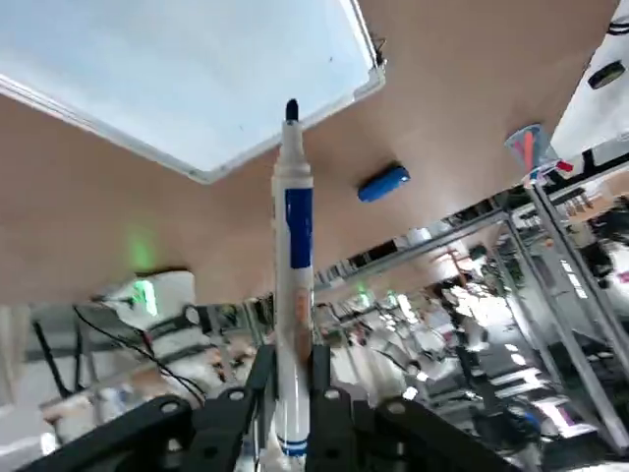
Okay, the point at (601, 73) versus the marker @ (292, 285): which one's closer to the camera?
the marker @ (292, 285)
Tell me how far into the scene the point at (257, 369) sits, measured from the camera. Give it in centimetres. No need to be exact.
approximately 13 centimetres
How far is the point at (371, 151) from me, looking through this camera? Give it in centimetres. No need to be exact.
approximately 70 centimetres
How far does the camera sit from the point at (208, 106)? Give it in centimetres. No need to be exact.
approximately 43 centimetres
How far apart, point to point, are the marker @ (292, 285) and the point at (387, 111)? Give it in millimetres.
approximately 513 millimetres
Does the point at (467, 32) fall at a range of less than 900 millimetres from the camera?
yes
